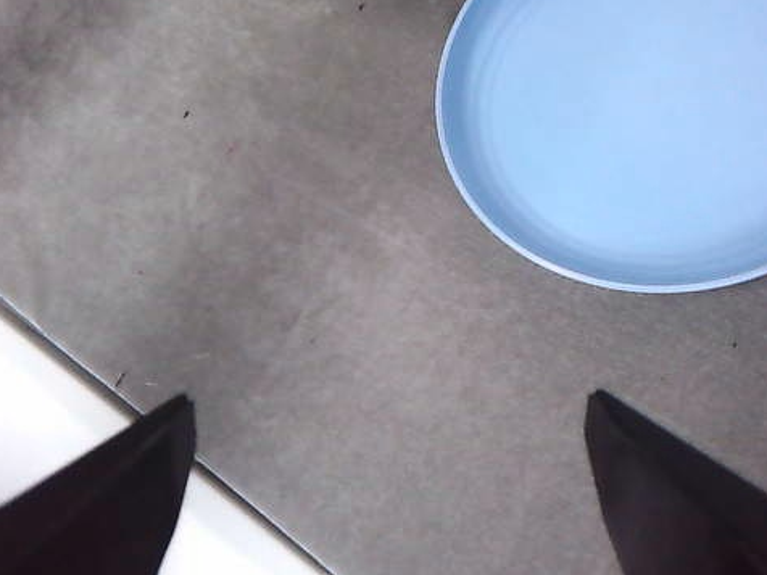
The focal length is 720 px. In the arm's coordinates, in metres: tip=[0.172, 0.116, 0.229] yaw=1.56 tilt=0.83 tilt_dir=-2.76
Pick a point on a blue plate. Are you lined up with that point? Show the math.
Blue plate: pixel (664, 95)
Going straight down, the gripper lands at: (577, 489)
Gap right in the picture ≈ 0.056 m
Gap up in the picture ≈ 0.173 m
Picture right, in the arm's axes = (cos(yaw), sin(yaw)) = (cos(1.56), sin(1.56)) = (0.011, 1.000)
Picture up, in the arm's axes = (-sin(yaw), cos(yaw)) = (-1.000, 0.011)
Move = gap right × picture right + gap up × picture up = 0.056 × (0.011, 1.000) + 0.173 × (-1.000, 0.011) = (-0.172, 0.058) m
Goal = tip + move = (0.172, 0.116) + (-0.172, 0.058) = (0.000, 0.174) m
Distance to move = √((-0.172)² + 0.058²) = 0.182 m
Lined up (within 0.02 m)? 0.182 ≥ 0.02, so no
